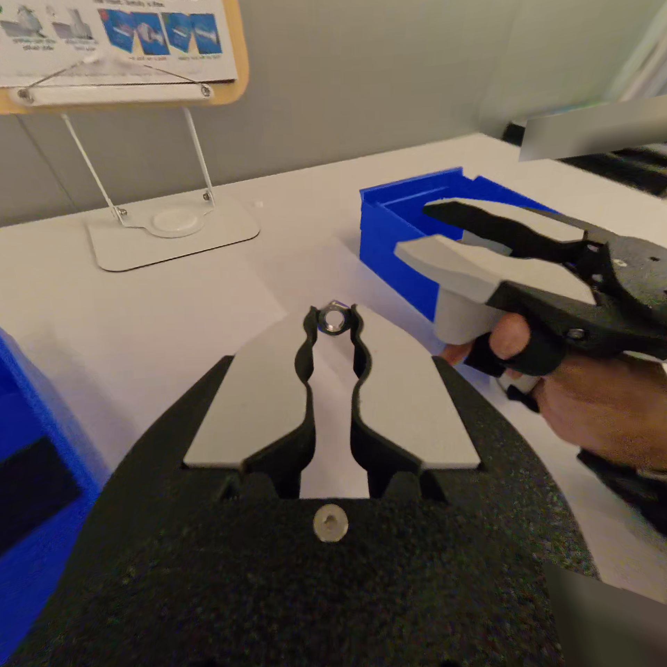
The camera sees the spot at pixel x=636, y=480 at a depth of 16 cm.
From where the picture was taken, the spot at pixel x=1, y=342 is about 17 cm away.
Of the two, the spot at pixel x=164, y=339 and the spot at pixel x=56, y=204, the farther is the spot at pixel x=56, y=204.
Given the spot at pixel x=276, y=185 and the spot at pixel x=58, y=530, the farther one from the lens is the spot at pixel x=276, y=185.
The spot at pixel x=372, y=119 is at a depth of 66 cm.
